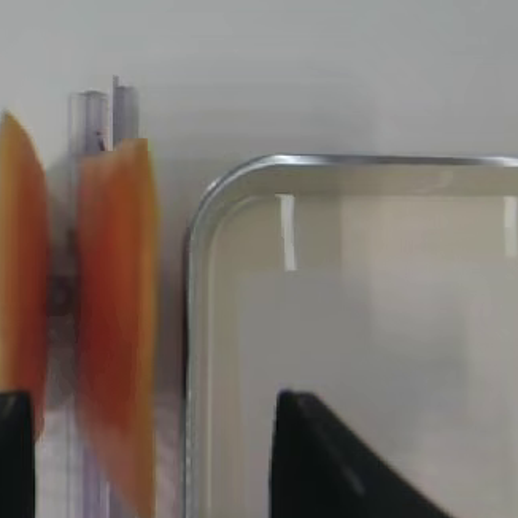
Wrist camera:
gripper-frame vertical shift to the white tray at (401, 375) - Down by 67mm.
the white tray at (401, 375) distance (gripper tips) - 165mm.
